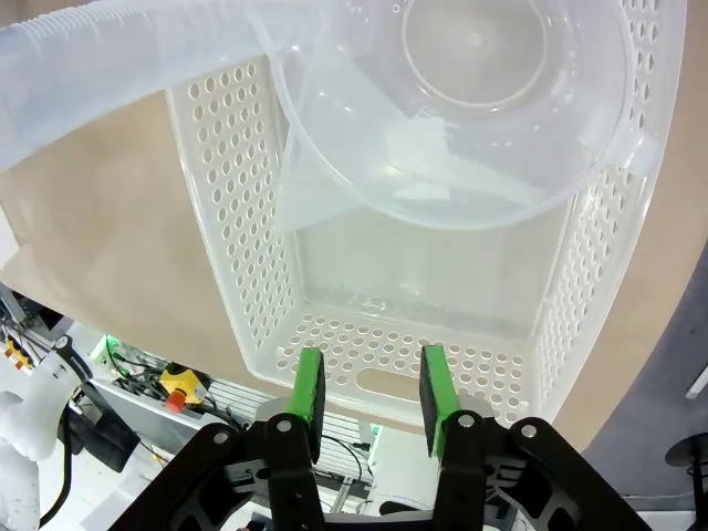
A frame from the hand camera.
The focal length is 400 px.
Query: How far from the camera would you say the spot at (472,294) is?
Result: Roughly 10.9 inches
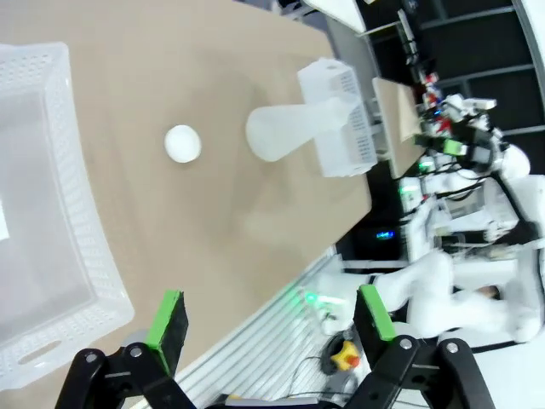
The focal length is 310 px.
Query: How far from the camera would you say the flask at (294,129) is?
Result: Roughly 21.1 inches
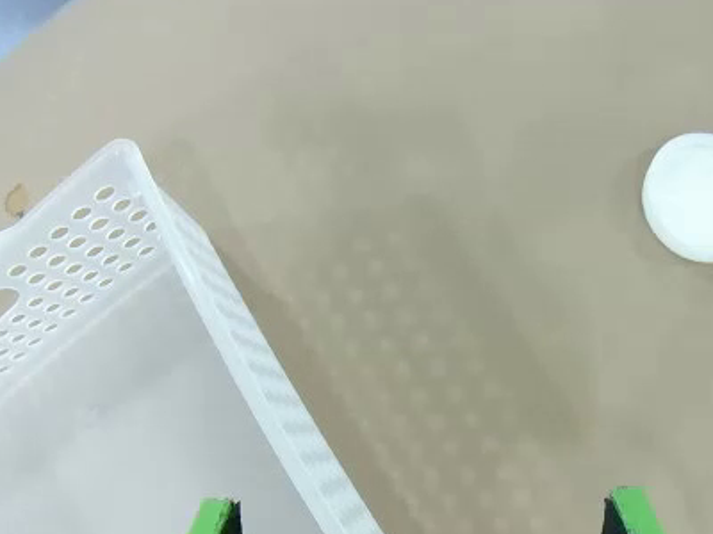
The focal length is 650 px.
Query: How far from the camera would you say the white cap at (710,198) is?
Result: Roughly 9.4 inches
